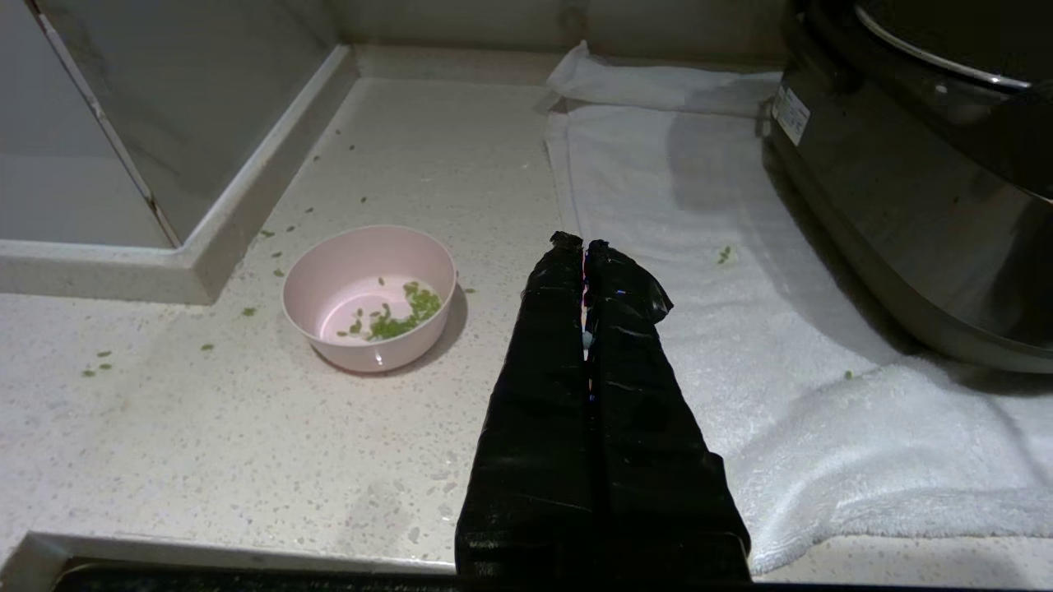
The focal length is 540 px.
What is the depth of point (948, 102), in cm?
31.5
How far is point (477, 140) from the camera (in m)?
0.59
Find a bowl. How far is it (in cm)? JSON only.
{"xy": [356, 280], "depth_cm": 42.2}
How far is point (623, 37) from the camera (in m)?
0.66
